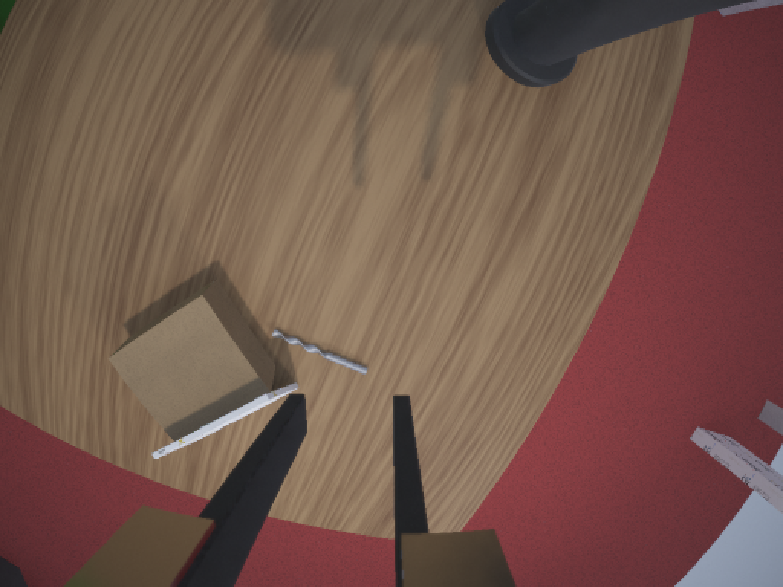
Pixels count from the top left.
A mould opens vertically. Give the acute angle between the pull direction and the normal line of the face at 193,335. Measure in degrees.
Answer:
0
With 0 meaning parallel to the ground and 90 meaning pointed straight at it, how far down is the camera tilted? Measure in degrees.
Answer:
70
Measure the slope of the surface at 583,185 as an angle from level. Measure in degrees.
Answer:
0
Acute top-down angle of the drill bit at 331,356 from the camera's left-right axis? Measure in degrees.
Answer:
28
